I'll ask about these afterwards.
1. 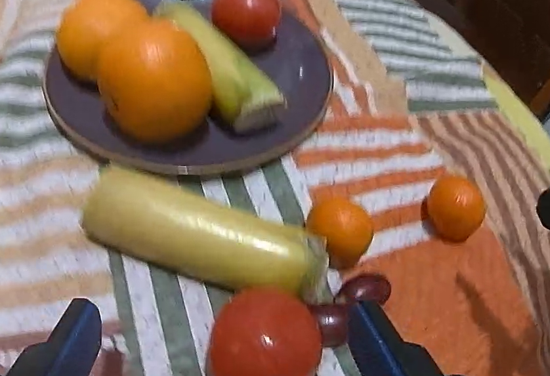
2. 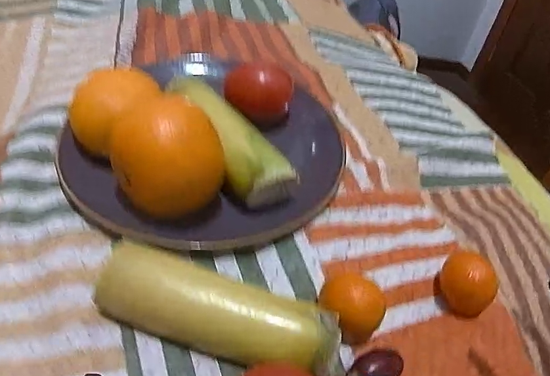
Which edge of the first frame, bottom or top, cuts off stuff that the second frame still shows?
top
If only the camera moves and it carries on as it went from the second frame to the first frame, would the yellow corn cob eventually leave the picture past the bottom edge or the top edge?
the top edge
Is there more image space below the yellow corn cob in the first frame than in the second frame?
yes
